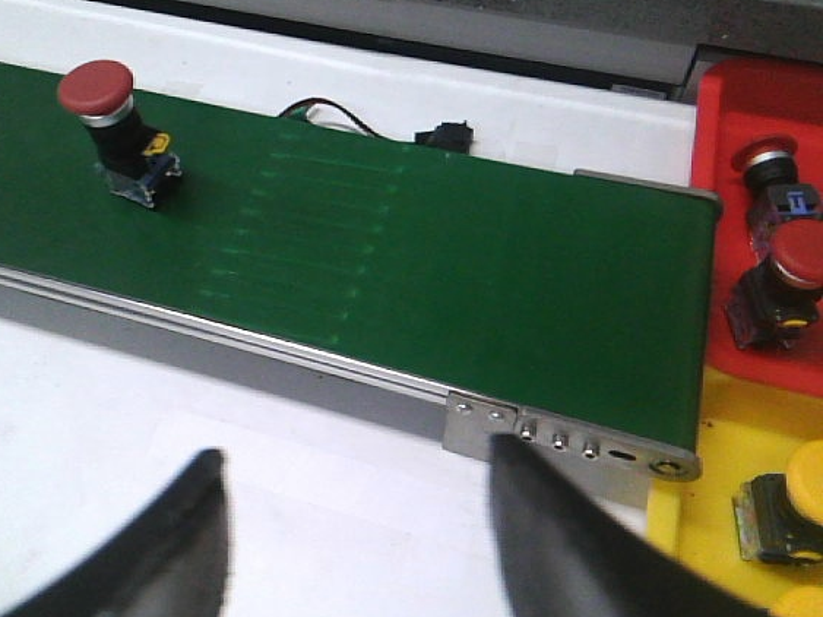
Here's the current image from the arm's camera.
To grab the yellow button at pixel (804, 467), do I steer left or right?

Right, that's it.

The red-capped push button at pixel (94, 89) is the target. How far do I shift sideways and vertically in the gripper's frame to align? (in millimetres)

It's 130 mm left and 43 mm up.

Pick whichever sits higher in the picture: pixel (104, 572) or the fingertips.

In the picture, the fingertips appear higher than pixel (104, 572).

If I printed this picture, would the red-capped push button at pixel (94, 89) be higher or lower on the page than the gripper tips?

In the picture, the red-capped push button at pixel (94, 89) appears higher than the gripper tips.

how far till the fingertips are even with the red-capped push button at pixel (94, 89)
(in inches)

10.6 in along the approach axis.

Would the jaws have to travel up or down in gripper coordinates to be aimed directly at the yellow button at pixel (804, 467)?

You'd move down.

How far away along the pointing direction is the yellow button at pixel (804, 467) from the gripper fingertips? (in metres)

Looks like 0.159 m.

